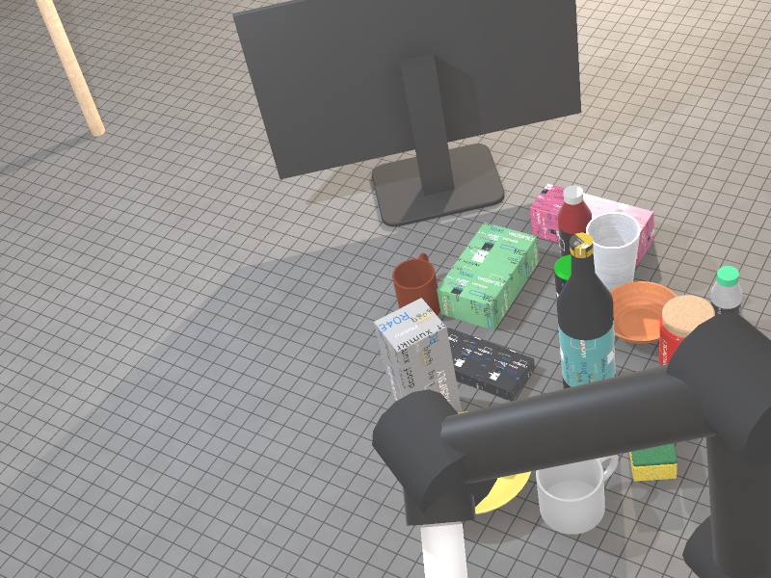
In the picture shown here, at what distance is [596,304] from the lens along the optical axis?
156.4 cm

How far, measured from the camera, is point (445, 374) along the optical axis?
1.633 metres

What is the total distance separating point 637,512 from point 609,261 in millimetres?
406

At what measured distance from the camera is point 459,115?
1.997m

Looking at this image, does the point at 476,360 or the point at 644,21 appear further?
the point at 644,21

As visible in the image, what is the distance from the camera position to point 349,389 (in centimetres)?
180.1

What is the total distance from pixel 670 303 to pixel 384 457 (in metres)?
0.602

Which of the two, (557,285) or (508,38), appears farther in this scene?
(508,38)

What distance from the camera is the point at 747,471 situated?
1.086 meters

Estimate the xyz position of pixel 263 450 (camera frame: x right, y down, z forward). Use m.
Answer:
(-0.181, 0.240, 1.745)

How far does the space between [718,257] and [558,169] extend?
13.71 inches

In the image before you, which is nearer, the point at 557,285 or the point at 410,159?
the point at 557,285

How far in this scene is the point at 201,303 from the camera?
6.516 feet

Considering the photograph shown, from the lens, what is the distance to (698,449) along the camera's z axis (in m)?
1.625

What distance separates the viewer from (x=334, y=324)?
6.246 feet

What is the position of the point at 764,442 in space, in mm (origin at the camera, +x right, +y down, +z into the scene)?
(328, 133, 1017)

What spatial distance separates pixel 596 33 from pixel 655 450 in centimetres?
106.2

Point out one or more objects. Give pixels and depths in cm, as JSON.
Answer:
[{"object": "cup", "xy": [618, 259], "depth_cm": 178.5}, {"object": "mug", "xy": [416, 282], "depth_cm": 190.1}]
